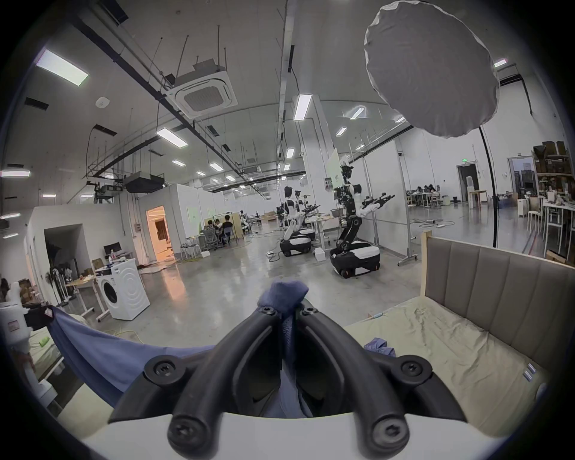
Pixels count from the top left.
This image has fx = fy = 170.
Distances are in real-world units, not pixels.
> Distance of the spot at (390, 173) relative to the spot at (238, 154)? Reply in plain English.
Estimated: 782 centimetres.
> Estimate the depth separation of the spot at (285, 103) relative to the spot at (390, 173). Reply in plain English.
Estimated 329 centimetres.
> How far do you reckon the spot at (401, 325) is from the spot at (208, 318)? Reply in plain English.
About 201 centimetres apart.
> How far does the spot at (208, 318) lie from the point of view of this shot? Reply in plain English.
Looks like 178 centimetres.
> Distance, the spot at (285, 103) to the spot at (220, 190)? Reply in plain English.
My estimate is 472 centimetres.
